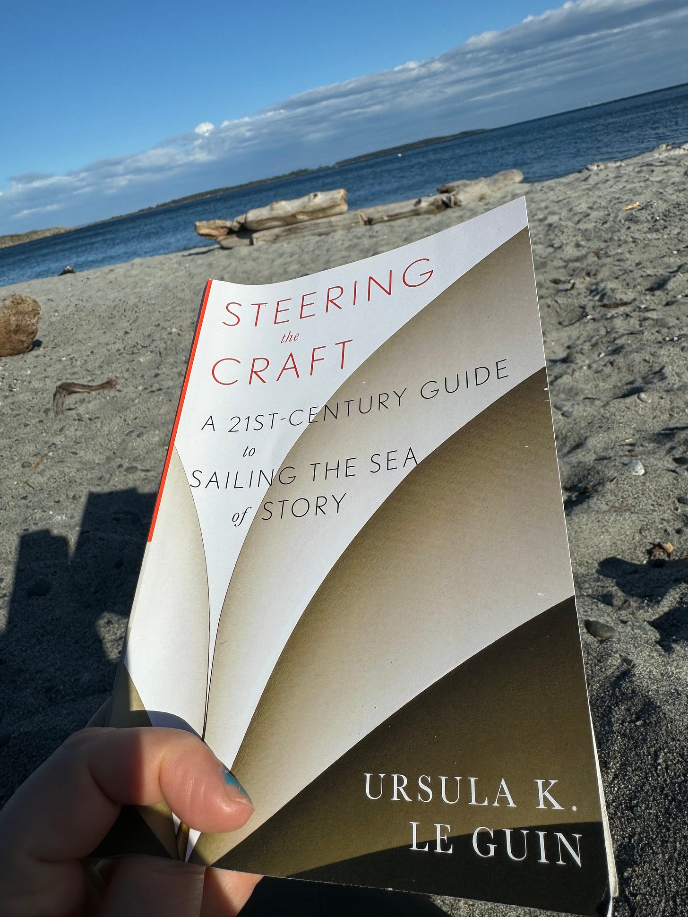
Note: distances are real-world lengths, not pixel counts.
Q: How far apart, point to point, are pixel (408, 460) and pixel (19, 669)?
A: About 132 cm
Q: Quick check: how far is pixel (531, 413) from the small driftwood branch located at (74, 389)?
A: About 247 cm
Q: does the camera sit more than 800 cm from the small driftwood branch located at (74, 389)
Answer yes or no.
A: No
